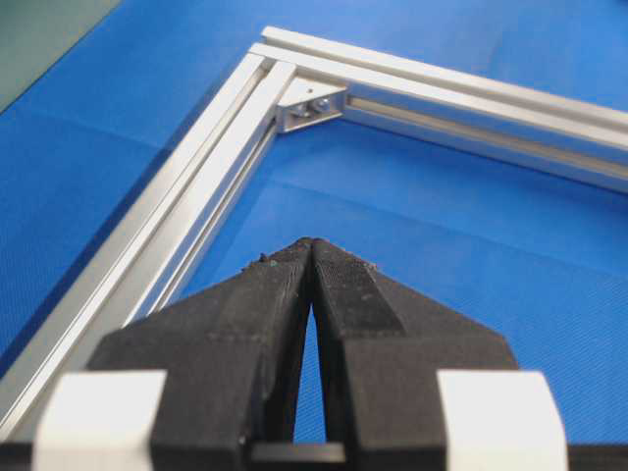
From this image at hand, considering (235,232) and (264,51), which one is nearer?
(235,232)

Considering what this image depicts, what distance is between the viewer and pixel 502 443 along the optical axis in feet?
0.201

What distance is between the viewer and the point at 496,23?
0.425 metres

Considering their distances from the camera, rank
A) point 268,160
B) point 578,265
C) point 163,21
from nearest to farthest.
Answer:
point 578,265 → point 268,160 → point 163,21

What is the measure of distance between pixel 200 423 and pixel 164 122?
29.6 cm

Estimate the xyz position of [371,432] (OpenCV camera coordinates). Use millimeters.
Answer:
(7, 20, 62)

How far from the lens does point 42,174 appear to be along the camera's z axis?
0.311 m

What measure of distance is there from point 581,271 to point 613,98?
14.2 centimetres

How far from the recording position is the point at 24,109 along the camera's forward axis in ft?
1.123

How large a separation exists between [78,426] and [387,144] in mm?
294

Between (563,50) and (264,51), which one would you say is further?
(563,50)

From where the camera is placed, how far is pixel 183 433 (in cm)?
6.1

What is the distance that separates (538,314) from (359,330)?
0.217m

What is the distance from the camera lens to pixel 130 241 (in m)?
0.256

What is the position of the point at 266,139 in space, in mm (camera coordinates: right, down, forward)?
(-19, -48, 327)

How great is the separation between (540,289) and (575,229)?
0.047m

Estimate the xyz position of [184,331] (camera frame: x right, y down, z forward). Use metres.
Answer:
(-0.015, 0.013, 0.081)

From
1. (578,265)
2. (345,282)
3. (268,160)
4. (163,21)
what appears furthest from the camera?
(163,21)

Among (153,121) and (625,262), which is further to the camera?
(153,121)

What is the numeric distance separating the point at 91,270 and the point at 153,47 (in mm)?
189

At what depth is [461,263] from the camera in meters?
0.290

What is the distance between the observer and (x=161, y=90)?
0.358 m

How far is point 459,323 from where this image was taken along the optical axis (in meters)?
0.083
